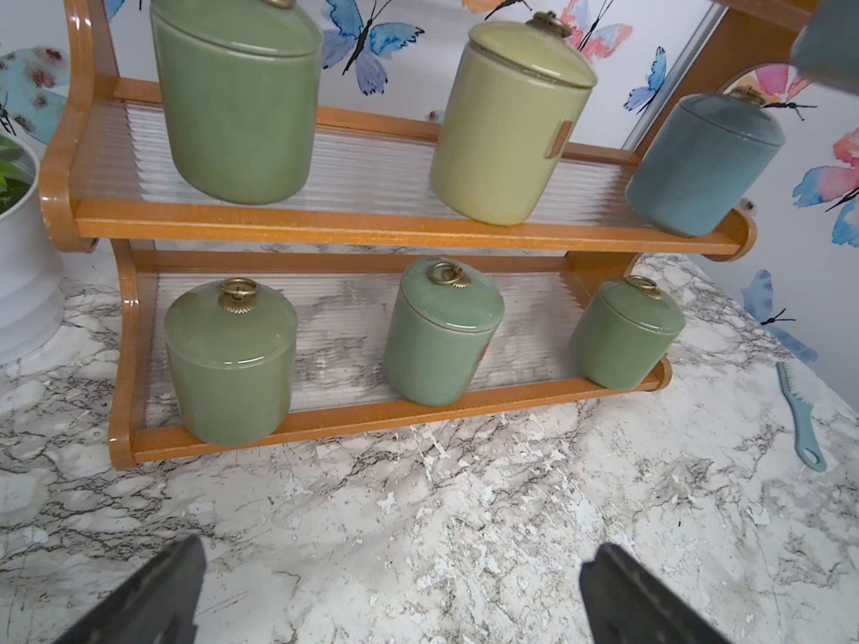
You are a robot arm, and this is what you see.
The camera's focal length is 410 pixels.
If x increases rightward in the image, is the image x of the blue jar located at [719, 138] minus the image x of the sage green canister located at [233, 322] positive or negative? positive
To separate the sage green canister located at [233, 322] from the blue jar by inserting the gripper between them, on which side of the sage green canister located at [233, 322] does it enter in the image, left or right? right
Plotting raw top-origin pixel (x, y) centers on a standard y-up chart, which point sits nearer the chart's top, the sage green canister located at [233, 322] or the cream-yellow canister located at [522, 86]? the sage green canister
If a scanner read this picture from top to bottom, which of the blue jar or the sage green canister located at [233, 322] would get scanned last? the sage green canister
